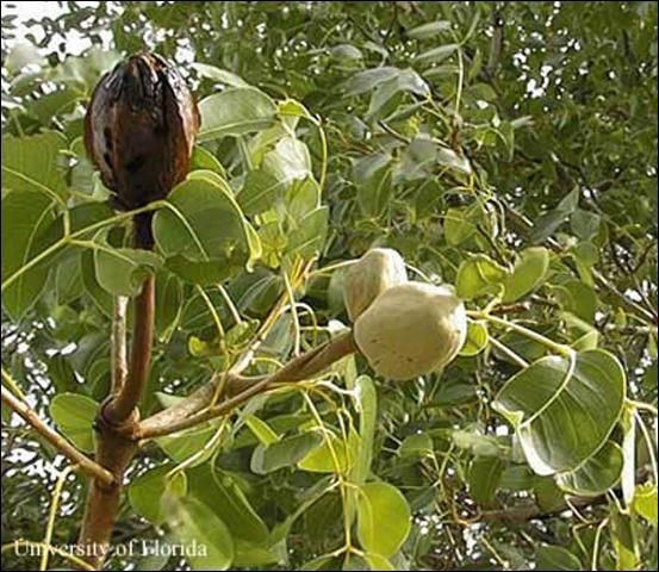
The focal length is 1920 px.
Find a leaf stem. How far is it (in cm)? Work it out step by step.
Pixel: (523, 333)
Edges: (468, 311), (572, 352)
Apparent size = √((572 − 468)² + (352 − 311)²) = 112 px
Physical size ≈ 6.3 cm
Depth = focal length × physical size ÷ apparent size = 1920 × 6.3 ÷ 112 = 108.0 cm
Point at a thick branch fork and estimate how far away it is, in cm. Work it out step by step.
Pixel: (206, 393)
Edges: (137, 434), (354, 343)
Apparent size = √((354 − 137)² + (434 − 343)²) = 235 px
Physical size ≈ 12.4 cm
Depth = focal length × physical size ÷ apparent size = 1920 × 12.4 ÷ 235 = 101.3 cm
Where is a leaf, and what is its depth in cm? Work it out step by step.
Pixel: (564, 408)
Edges: (521, 445), (619, 362)
Apparent size = √((619 − 521)² + (445 − 362)²) = 128 px
Physical size ≈ 7.0 cm
Depth = focal length × physical size ÷ apparent size = 1920 × 7.0 ÷ 128 = 105.0 cm
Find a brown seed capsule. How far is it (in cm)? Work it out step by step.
Pixel: (142, 129)
Edges: (140, 241), (144, 53)
Apparent size = √((144 − 140)² + (241 − 53)²) = 188 px
Physical size ≈ 9.7 cm
Depth = focal length × physical size ÷ apparent size = 1920 × 9.7 ÷ 188 = 99.1 cm
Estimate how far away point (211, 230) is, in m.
1.042
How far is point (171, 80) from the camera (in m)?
0.999
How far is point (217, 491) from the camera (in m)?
1.106
